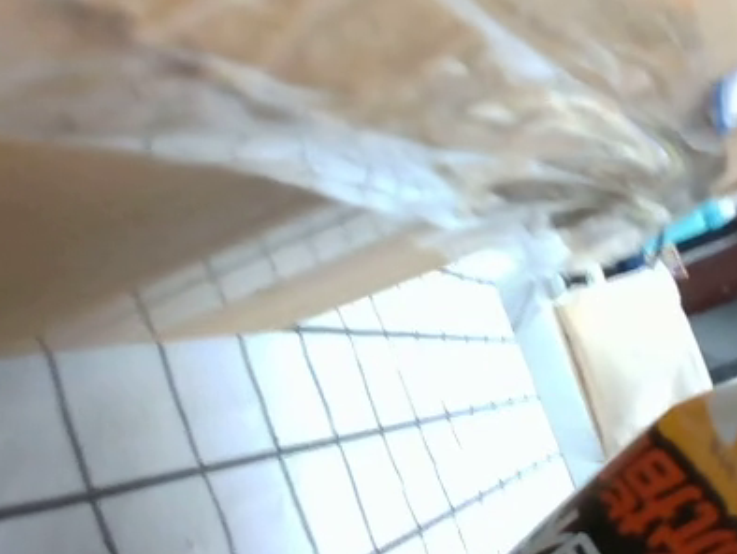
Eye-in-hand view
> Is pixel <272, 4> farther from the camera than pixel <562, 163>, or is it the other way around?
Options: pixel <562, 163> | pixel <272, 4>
pixel <562, 163>
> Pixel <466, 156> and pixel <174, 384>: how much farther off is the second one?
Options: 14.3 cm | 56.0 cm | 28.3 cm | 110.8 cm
14.3 cm
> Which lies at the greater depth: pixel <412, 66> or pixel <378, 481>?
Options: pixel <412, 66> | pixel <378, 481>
pixel <378, 481>
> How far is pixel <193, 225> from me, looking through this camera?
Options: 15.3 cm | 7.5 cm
15.3 cm
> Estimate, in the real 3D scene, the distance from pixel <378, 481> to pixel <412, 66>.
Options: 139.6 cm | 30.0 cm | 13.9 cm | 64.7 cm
30.0 cm
